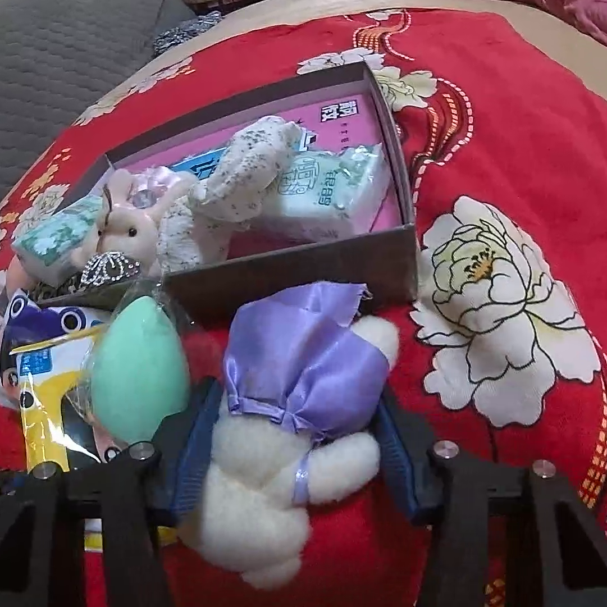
width check, the lilac satin dress located at (299, 379) vs 2cm: is it wider
Return a boolean.
=> true
Which is closer to the camera if you compare the pale bunny located at (131, 233) and the shallow dark box located at (318, 270)?
=> the shallow dark box
In this image, which is closer: the plush toy located at (293, 424) or the speckled plush located at (243, 166)?
=> the plush toy
